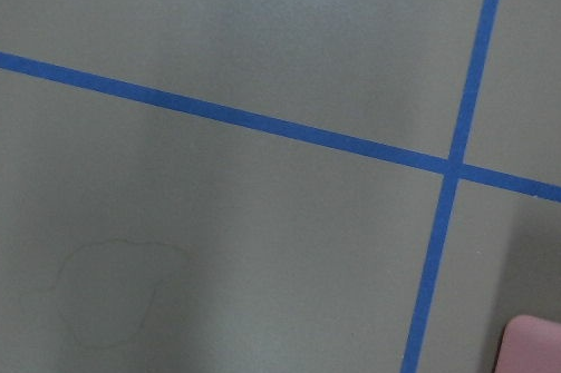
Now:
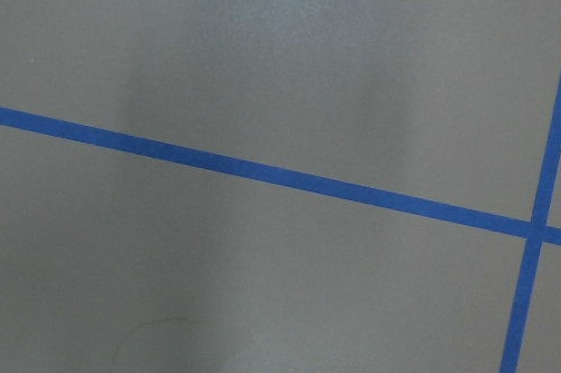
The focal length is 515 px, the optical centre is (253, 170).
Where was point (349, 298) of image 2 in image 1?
[278, 226]
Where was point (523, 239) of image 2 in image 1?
[441, 176]
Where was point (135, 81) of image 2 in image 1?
[85, 23]
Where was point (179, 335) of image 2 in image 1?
[120, 256]
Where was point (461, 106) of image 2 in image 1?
[385, 51]
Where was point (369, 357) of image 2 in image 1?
[295, 281]
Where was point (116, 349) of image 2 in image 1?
[62, 267]
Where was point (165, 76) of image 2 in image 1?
[112, 18]
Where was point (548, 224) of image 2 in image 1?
[464, 162]
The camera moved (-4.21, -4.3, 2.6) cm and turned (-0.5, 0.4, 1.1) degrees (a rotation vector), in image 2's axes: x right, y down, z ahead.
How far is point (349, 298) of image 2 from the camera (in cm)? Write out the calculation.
In image 1: (278, 226)
Lens distortion: small
Corrected for the turn = (278, 226) rotated by (0.5, -0.4, -1.1) degrees = (275, 221)
Shift in y = 221 - 298 = -77 px
Pixels from centre = 221 - 170 = 51 px
Depth = (focal length * move down - pixels from centre * move ahead) / shift = (515 * (-4.3) - 51 * 2.6) / (-77) = (-2214.5 - 132.6) / (-77) = -2347.1 / (-77) = 30.5 cm
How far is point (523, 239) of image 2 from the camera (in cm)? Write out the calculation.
In image 1: (441, 176)
Lens distortion: small
Corrected for the turn = (441, 176) rotated by (0.5, -0.4, -1.1) degrees = (437, 168)
Shift in x = 437 - 523 = -86 px
Pixels from centre = 437 - 253 = 184 px
Depth = (focal length * move right - pixels from centre * move ahead) / shift = (515 * (-4.21) - 184 * 2.6) / (-86) = (-2168.15 - 478.4) / (-86) = -2646.55 / (-86) = 30.8 cm
